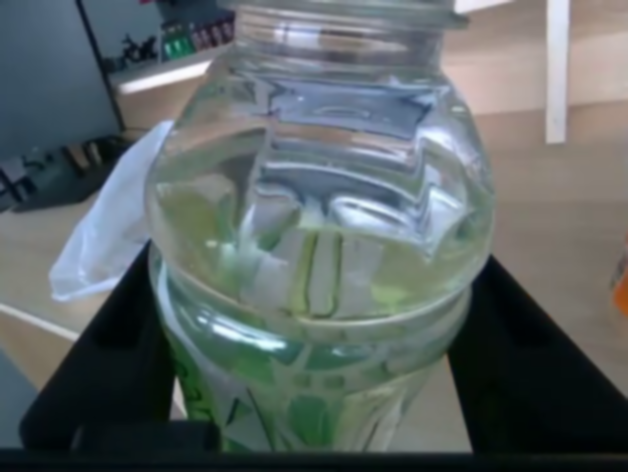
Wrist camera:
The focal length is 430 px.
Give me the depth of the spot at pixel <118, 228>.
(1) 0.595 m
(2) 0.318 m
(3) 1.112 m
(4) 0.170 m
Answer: 1
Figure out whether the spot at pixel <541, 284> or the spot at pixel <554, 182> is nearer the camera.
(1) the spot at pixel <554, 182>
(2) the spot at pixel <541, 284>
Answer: 2
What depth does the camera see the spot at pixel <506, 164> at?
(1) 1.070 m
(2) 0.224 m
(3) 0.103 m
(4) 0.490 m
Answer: 4
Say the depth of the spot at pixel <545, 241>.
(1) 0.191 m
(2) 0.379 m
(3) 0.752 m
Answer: 2
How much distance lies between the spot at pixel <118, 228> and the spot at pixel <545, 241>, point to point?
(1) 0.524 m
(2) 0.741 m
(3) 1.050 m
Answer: 1
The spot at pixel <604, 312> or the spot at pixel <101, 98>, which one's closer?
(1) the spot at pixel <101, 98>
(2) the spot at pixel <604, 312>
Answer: 2
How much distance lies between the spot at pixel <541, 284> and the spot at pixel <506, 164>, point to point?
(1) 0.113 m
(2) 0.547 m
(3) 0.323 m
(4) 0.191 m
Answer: 4
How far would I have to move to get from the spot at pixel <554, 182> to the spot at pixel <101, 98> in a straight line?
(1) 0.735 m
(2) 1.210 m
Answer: 1
